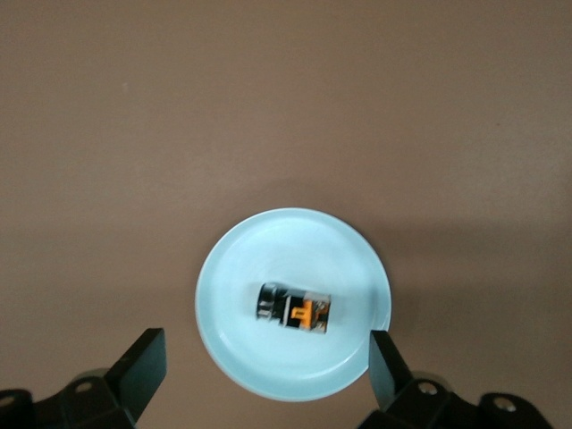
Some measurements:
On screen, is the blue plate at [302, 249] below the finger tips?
No
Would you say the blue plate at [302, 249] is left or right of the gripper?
Right
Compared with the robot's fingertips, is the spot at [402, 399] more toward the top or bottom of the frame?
Bottom
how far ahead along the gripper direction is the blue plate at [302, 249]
Around 0.179 m
